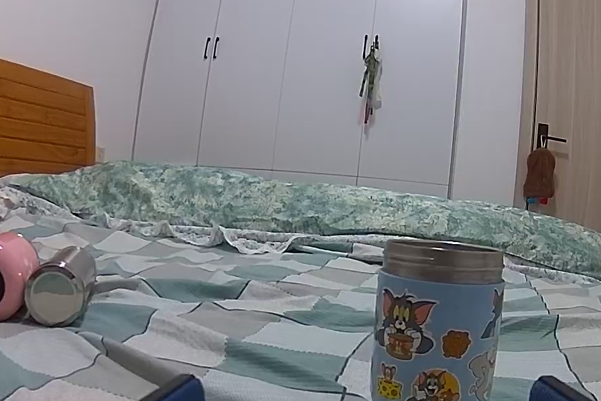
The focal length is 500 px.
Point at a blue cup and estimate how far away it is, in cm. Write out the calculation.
Location: (439, 290)
Endpoints: (374, 329), (497, 341)
Size in the image = sqrt((497 - 374)^2 + (341 - 329)^2) = 124 px
Actual size: about 7.5 cm
Depth = focal length * actual size / size in the image = 500 * 7.5 / 124 = 30.2 cm
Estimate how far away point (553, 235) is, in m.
1.104
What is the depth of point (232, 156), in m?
2.371
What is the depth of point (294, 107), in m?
2.300
